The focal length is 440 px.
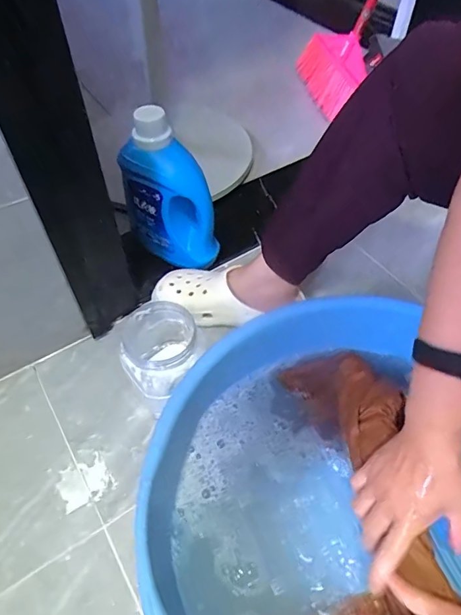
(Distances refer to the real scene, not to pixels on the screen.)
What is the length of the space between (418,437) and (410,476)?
0.036m

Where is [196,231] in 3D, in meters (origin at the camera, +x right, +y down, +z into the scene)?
(-0.056, -0.126, 0.729)

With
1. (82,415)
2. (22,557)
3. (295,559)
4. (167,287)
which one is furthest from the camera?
(167,287)

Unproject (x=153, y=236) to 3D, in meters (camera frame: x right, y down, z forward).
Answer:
(-0.130, -0.120, 0.741)

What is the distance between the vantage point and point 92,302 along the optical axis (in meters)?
0.653

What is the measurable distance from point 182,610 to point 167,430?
163 mm

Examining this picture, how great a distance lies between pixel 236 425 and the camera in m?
0.530

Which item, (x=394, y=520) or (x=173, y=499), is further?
(x=173, y=499)

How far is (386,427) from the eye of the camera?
1.627 ft

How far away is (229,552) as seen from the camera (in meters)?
0.458

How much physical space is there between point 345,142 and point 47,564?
60.3cm

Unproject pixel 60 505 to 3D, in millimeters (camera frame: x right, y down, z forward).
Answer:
(-217, 253, 563)

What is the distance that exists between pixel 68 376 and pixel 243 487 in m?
0.330

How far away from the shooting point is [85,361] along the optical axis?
2.267 ft

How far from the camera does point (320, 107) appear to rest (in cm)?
108.9

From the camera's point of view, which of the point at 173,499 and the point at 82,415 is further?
the point at 82,415

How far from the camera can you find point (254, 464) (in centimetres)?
51.3

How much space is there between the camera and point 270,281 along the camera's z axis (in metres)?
0.650

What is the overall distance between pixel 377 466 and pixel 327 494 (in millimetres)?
91

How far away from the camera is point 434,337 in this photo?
38.3cm

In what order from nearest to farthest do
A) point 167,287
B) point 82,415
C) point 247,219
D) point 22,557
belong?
point 22,557 → point 82,415 → point 167,287 → point 247,219

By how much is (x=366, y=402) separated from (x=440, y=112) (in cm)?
32.3

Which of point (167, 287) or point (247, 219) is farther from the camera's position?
point (247, 219)
